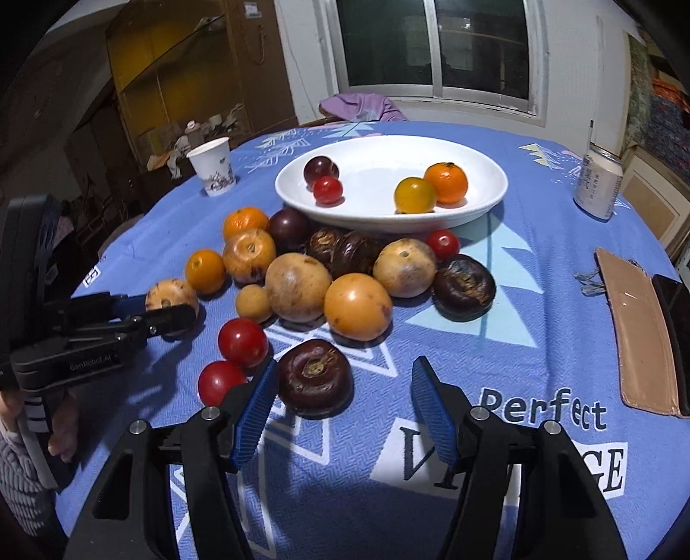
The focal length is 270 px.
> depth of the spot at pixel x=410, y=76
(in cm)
106.6 cm
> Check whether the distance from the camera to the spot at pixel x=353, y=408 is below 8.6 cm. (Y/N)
N
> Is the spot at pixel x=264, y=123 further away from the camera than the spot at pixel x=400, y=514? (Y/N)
Y
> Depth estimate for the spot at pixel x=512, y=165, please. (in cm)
33.2 cm
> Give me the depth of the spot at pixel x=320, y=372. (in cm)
13.0 cm
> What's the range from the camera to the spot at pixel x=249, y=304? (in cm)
16.6 cm
